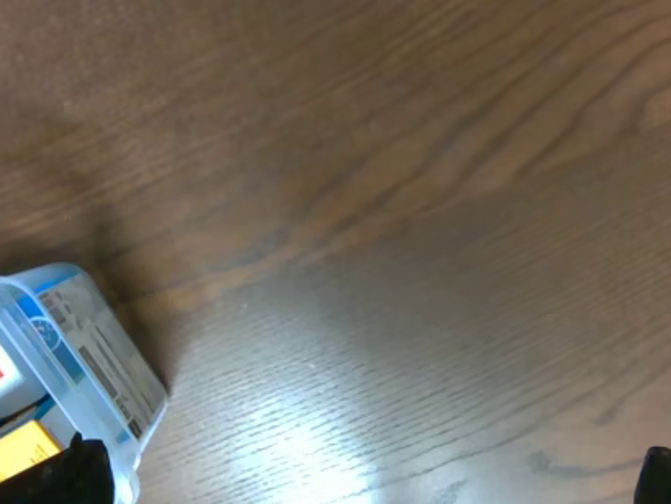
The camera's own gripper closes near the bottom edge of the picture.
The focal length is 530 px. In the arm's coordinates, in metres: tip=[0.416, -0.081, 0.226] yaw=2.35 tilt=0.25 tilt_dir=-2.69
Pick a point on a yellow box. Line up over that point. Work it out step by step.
Yellow box: at (27, 447)
Spot straight below the gripper: (344, 273)
Gap right in the image ≈ -0.152 m
Gap up in the image ≈ -0.068 m
Image right, in the arm's axes = (cos(yaw), sin(yaw)) = (cos(2.35), sin(2.35)) = (-0.703, 0.711)
Image up, in the arm's axes = (-sin(yaw), cos(yaw)) = (-0.711, -0.703)
Move = gap right · image right + gap up · image up = -0.152 · (-0.703, 0.711) + (-0.068) · (-0.711, -0.703) = (0.155, -0.060) m
Target = tip + move = (0.416, -0.081) + (0.155, -0.060) = (0.571, -0.141) m
Length of the move = √(0.155² + (-0.060)²) = 0.166 m
Lined up already (within 0.02 m)? 0.166 ≥ 0.02, so no
